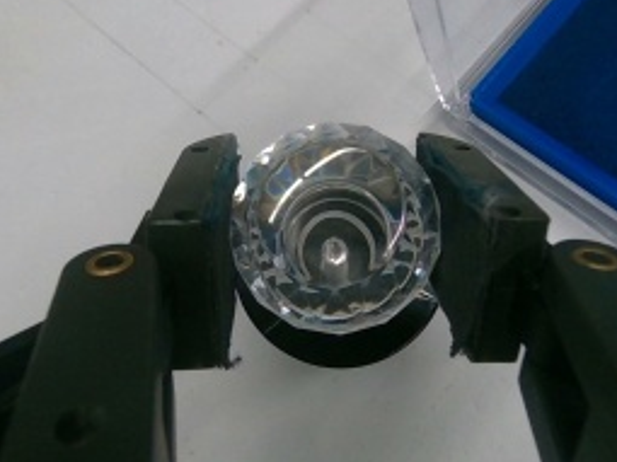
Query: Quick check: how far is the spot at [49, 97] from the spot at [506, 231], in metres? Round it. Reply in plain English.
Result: Estimated: 0.19 m.
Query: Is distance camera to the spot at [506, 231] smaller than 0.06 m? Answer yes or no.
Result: no
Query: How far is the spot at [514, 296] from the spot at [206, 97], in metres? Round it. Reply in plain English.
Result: Approximately 0.15 m.
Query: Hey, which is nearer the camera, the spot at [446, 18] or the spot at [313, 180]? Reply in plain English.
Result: The spot at [313, 180] is the nearer one.
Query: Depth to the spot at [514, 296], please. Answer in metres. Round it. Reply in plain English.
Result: About 0.08 m from the camera.
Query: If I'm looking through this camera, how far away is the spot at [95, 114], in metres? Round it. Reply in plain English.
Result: Approximately 0.20 m.
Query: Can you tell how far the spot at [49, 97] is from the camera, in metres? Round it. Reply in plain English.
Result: It's about 0.20 m away.
